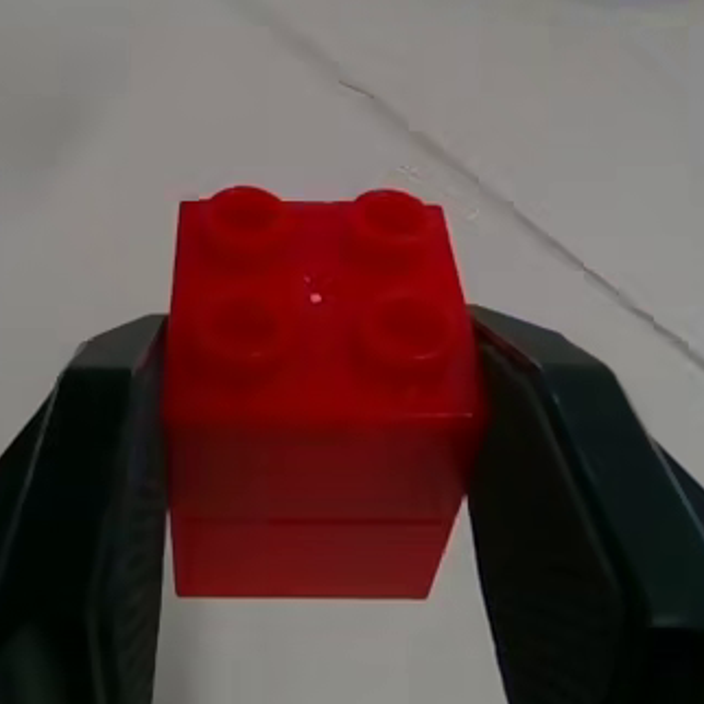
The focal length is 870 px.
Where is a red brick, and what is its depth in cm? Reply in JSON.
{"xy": [320, 385], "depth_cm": 8.1}
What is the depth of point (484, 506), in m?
0.082
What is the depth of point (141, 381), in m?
0.072
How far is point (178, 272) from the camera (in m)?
0.090
